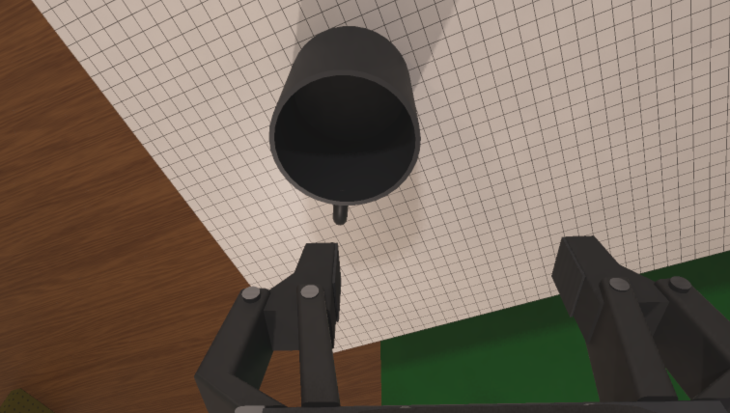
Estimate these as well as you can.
Distance of the spot at pixel (x=77, y=172) from the lens? [metres] Number only. Answer: 1.258
Determine whether the spot at pixel (x=673, y=239) is positioned farther from the camera than the mug near (x=346, y=120). (Y/N) Answer: Y.
In this photo, does the spot at pixel (x=58, y=0) lie less than 0.15 m from the point the shot was taken from? (Y/N) Answer: N.
depth from camera for the spot at pixel (x=718, y=57)
[metres] Number only. Answer: 0.324
The spot at pixel (x=16, y=320) is how far from the camera? [metres] Number only. Answer: 1.604
Depth-wise, the spot at pixel (x=15, y=7) or the spot at pixel (x=590, y=399): which comes first? Answer: spot at pixel (x=590, y=399)
